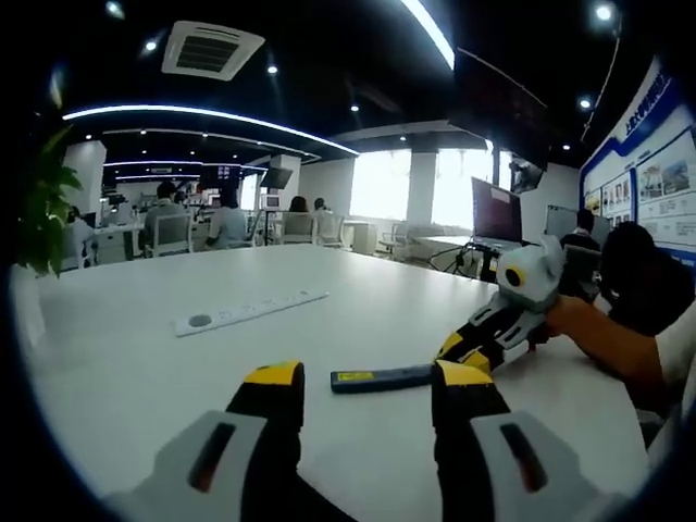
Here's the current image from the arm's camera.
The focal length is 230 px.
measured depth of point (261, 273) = 55.6 cm
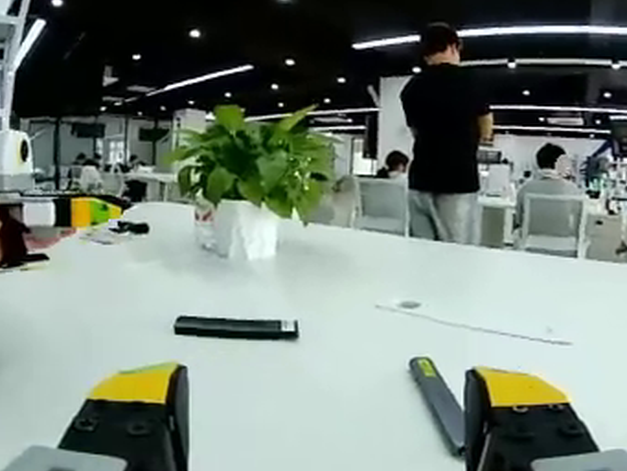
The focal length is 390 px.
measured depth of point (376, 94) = 529.2 cm
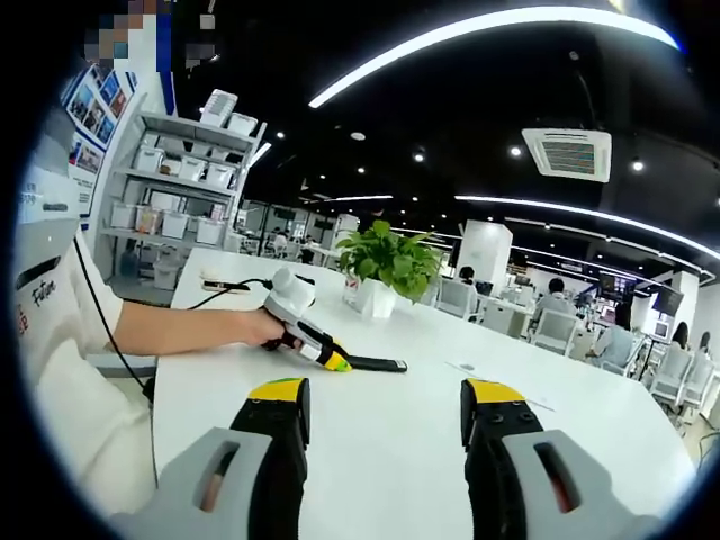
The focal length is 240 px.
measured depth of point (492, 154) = 285.7 cm
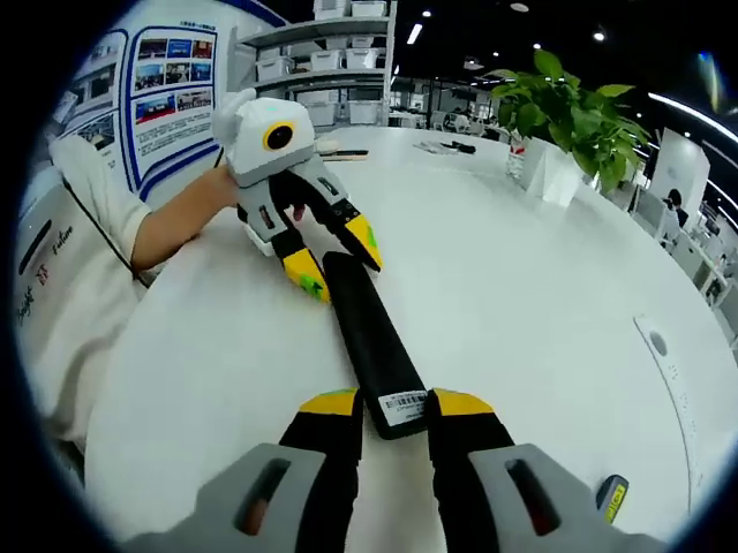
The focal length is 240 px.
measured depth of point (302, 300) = 18.5 cm
